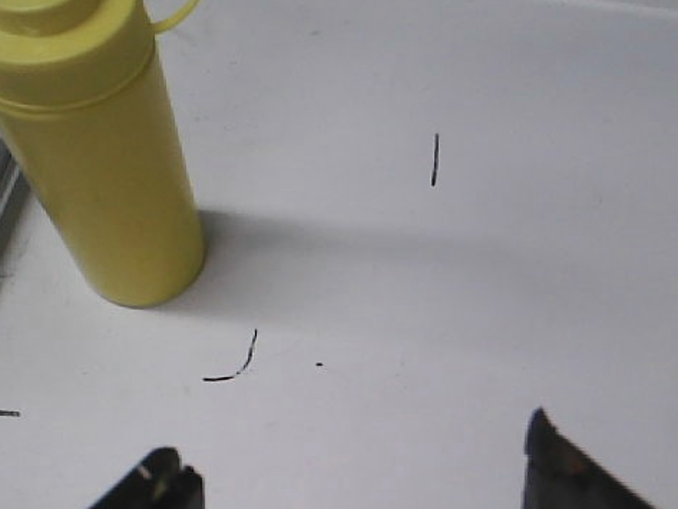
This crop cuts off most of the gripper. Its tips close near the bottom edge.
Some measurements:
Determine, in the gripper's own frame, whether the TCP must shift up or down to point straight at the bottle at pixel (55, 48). Up.
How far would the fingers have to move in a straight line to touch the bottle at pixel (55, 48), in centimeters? Roughly 17.5 cm.
